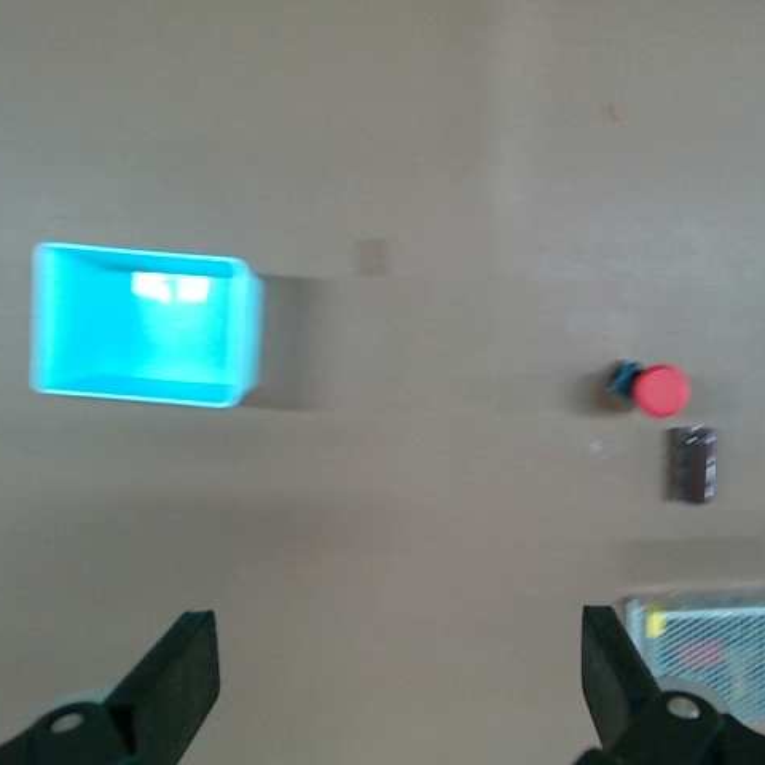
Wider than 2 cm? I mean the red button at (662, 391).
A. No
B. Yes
B
